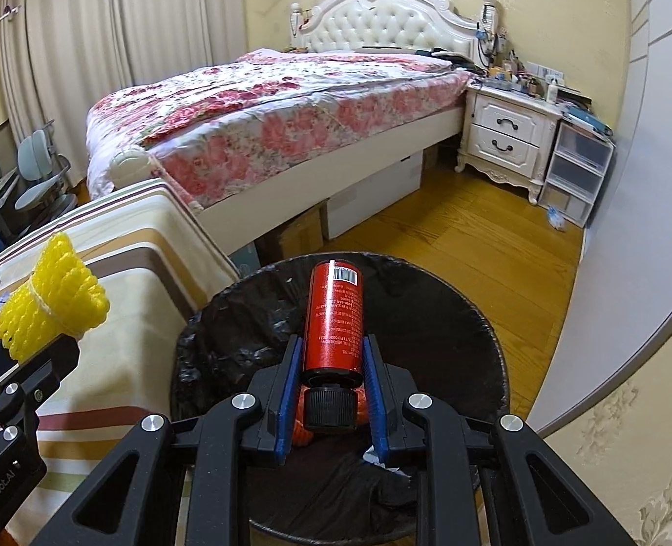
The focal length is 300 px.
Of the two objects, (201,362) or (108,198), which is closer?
(201,362)

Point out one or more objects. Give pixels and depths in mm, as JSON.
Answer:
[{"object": "floral bed", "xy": [283, 102], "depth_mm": 708}, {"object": "red bottle", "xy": [333, 319], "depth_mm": 115}, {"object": "white nightstand", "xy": [508, 138], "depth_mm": 1293}, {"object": "black-lined bin", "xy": [430, 326], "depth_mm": 284}]

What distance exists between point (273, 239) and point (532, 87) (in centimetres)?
164.0

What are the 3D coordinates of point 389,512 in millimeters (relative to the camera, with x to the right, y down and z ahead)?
(42, 185, 175)

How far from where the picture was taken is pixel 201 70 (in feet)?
5.544

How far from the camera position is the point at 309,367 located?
10.5cm

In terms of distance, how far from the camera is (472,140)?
1.457 metres

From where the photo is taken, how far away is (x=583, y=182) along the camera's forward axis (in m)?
1.144

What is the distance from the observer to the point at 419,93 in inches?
41.35

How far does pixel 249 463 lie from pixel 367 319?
10.28 inches

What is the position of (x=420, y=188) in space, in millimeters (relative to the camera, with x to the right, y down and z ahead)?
(448, -444, 1508)

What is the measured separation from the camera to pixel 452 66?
1244 mm

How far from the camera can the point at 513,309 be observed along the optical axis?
36.56 inches

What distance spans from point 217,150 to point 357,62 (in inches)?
43.89

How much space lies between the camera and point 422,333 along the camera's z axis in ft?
0.951

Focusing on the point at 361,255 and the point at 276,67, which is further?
the point at 276,67

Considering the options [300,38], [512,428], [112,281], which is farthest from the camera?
[300,38]

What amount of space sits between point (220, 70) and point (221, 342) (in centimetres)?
218.3
